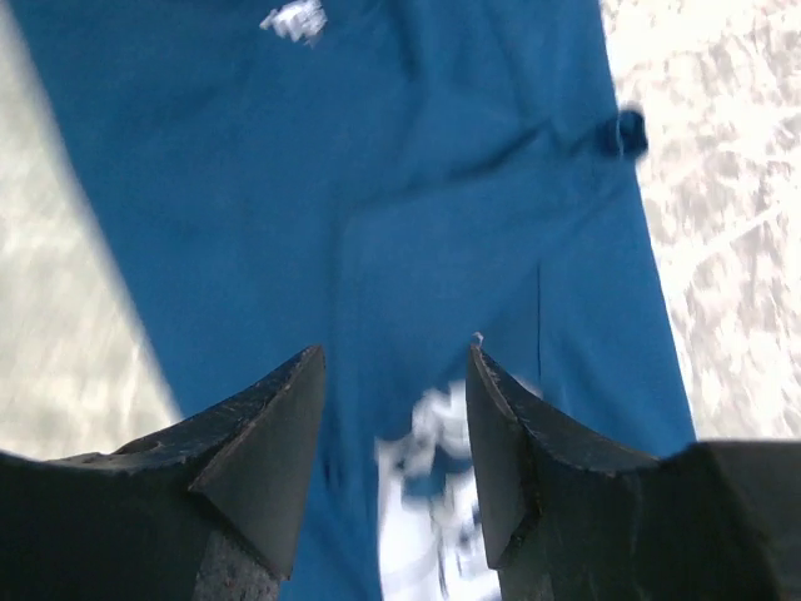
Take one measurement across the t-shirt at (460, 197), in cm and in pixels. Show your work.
Physical size ≈ 23.5 cm
Edges: (142, 319), (642, 128)
Size in pixels = sqrt((642 - 142)^2 + (319 - 128)^2) = 535 px
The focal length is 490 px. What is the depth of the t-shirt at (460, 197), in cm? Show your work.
Distance = focal length * physical size / size in pixels = 490 * 23.5 / 535 = 21.5 cm
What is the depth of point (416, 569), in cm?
25.9
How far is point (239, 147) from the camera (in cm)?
20.1
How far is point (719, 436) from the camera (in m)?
0.281
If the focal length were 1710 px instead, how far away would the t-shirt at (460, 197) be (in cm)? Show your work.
Distance = focal length * physical size / size in pixels = 1710 * 23.5 / 535 = 75.1 cm
